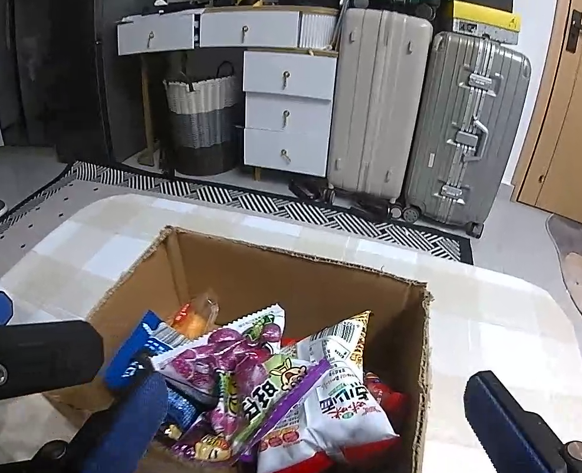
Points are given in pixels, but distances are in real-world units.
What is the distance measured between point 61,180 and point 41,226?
44.7cm

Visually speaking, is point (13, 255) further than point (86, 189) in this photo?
No

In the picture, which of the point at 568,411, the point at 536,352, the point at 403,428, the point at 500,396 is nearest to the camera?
the point at 500,396

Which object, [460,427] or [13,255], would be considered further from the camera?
[13,255]

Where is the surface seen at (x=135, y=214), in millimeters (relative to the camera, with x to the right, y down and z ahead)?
(-212, -33, 464)

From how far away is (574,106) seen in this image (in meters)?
1.302

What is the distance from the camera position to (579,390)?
252mm

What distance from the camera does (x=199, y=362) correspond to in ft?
0.632

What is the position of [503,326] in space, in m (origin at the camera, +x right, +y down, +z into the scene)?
(0.225, 0.091, 0.328)

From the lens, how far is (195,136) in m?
1.546

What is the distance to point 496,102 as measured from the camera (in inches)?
41.09

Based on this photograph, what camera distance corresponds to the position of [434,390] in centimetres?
26.7

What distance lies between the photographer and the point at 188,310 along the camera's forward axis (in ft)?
0.924

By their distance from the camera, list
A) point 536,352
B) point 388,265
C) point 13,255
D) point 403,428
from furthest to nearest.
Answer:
point 13,255 > point 388,265 > point 536,352 > point 403,428

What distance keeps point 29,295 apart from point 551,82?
2005 millimetres

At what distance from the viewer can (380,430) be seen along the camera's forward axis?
0.146m

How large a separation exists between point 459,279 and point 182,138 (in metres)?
1.452

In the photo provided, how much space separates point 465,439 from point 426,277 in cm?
19.7

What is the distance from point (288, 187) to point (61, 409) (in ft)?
4.892

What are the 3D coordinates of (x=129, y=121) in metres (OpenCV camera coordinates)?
(-0.837, -0.607, 1.683)

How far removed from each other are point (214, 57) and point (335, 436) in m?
1.600

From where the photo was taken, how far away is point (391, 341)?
23.8 centimetres

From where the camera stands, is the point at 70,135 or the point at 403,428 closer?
the point at 403,428
